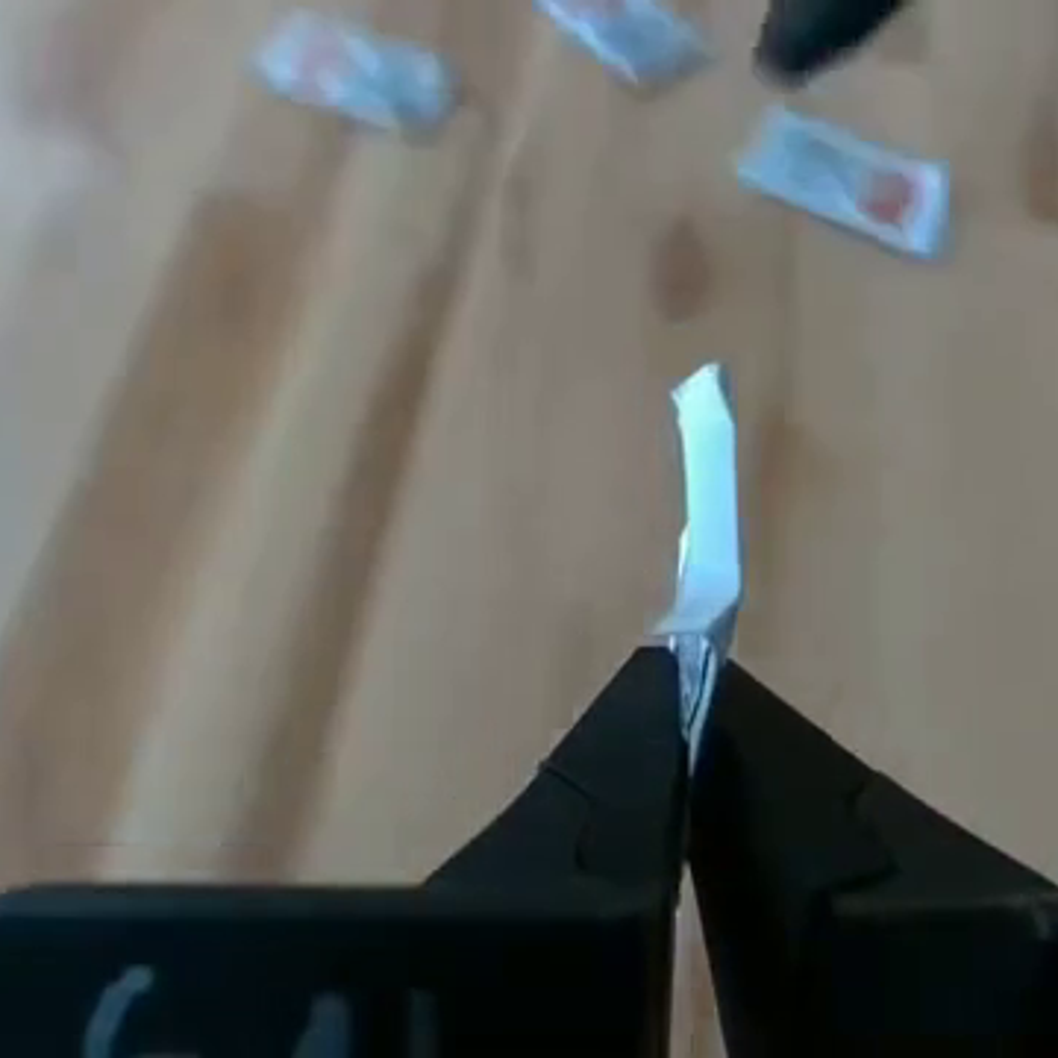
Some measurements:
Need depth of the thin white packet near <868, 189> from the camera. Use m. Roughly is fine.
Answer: approximately 0.30 metres
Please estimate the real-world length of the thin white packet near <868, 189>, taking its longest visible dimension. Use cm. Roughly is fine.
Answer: approximately 7 centimetres
